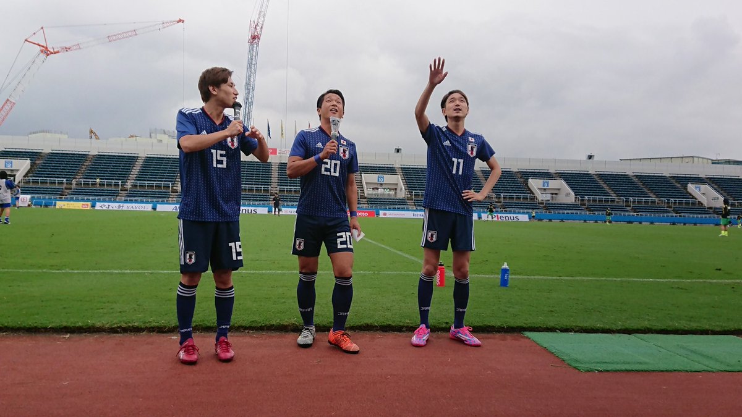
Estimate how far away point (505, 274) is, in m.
7.17
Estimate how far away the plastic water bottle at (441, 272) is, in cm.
706.2
